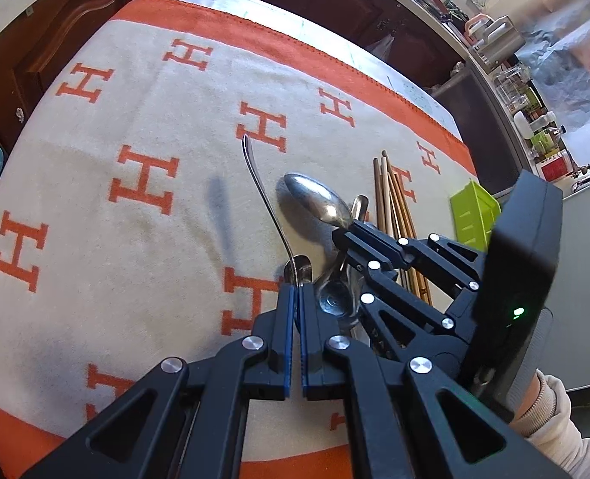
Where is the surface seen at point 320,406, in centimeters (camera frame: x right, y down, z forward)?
(1.9, 12.8, 17.1)

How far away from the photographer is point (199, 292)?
0.158 metres

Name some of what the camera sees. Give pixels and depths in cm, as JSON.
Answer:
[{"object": "cloth", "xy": [132, 249], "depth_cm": 14.3}]

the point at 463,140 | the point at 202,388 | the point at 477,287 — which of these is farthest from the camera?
the point at 463,140

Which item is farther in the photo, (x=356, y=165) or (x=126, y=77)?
(x=356, y=165)

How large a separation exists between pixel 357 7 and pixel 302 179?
34.68 inches

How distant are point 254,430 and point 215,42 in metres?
0.357

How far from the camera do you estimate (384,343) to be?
0.122m

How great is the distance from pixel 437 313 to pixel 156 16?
1.271 feet

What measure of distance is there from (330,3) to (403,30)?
297mm

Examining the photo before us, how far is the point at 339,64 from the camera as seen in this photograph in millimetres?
311

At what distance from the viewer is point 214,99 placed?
20.0 cm

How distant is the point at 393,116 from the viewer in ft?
1.099

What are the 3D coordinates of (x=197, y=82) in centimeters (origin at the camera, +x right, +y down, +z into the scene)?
(-8.9, -13.9, 19.6)

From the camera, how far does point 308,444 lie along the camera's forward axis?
0.157m

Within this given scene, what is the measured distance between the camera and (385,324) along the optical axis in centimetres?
13.9

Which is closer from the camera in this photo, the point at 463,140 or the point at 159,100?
the point at 159,100

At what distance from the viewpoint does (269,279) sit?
7.20 inches
